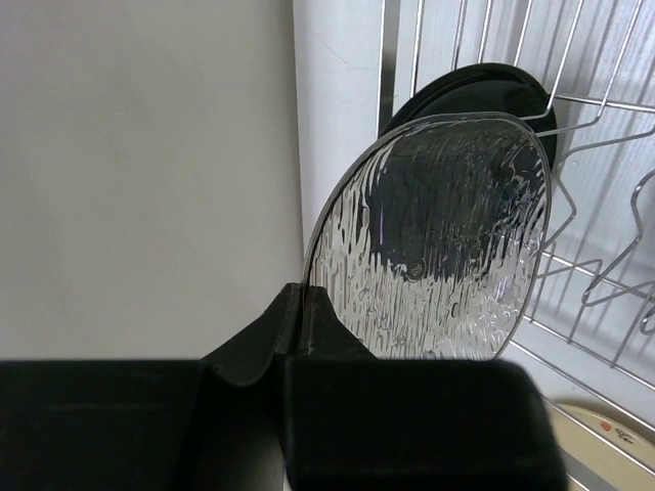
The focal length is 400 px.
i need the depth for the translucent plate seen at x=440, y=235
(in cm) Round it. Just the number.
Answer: 17
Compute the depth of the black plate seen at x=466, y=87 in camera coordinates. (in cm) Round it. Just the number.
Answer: 23
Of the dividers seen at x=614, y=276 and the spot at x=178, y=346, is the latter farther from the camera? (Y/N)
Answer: Y
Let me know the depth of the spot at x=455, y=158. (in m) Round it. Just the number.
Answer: 0.17
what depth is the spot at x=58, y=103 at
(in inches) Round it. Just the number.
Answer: 15
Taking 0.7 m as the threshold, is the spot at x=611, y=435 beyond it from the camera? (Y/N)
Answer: N
